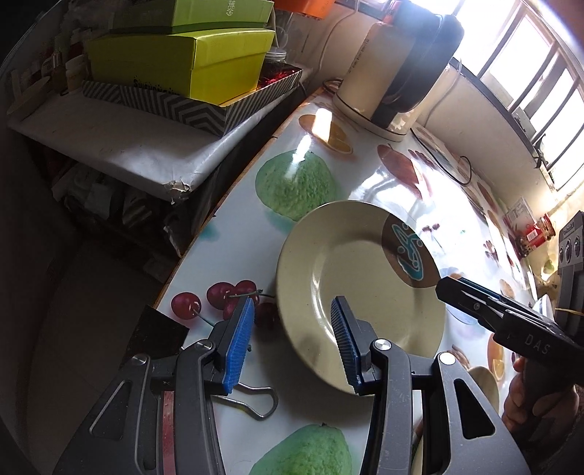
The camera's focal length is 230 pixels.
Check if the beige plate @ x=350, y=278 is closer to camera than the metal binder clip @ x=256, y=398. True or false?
false
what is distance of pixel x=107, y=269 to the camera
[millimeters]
438 mm, roughly.
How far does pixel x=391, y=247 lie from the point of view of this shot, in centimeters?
The depth is 17.8 cm.
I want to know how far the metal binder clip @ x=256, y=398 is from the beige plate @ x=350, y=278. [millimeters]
I'd say 105 mm.
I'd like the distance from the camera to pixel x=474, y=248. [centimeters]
I'd say 25.4 cm.
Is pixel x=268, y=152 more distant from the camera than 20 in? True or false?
false
